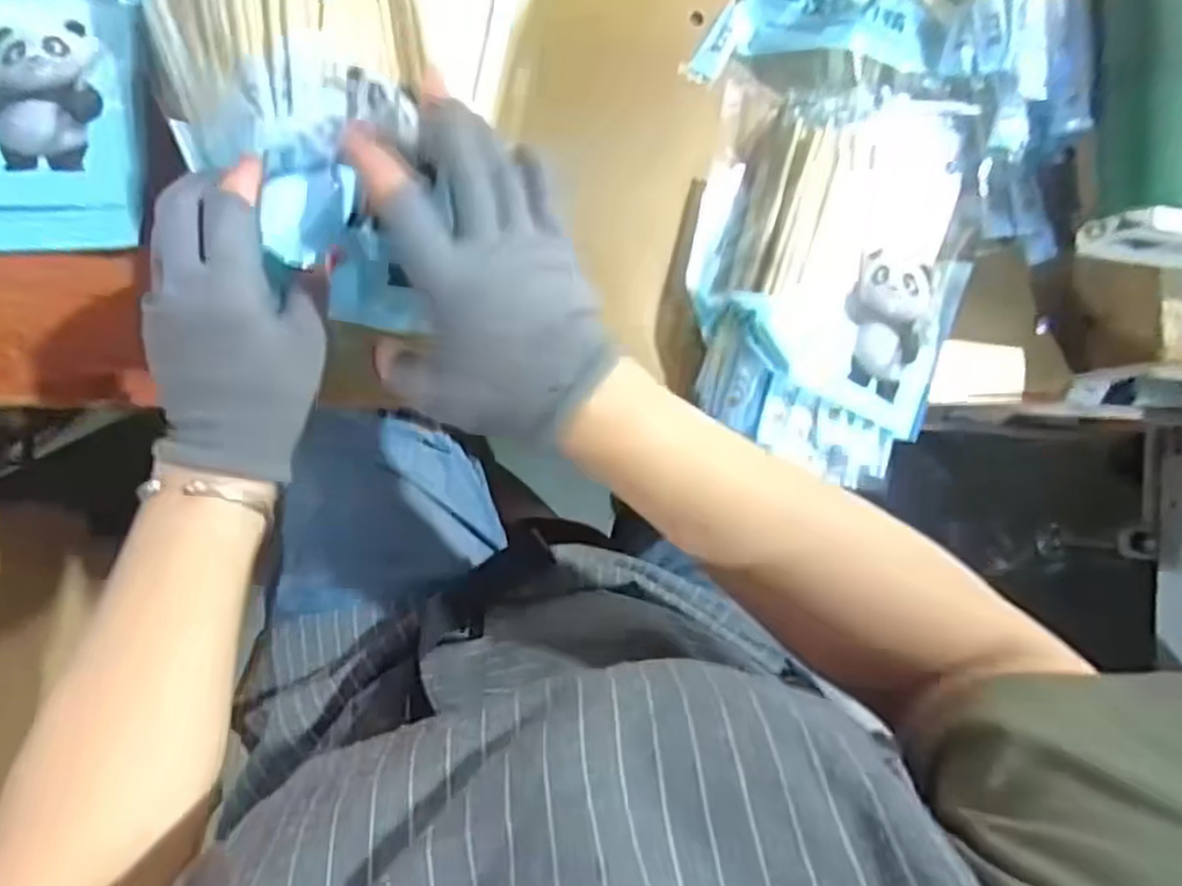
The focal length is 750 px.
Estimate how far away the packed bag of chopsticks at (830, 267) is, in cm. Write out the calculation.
Endpoints: (852, 96), (852, 490)
Real size ≈ 24.8 cm
Size in pixels = 490 − 96 = 394 px
Depth = focal length × real size / size in pixels = 750 × 24.8 / 394 = 47.2 cm
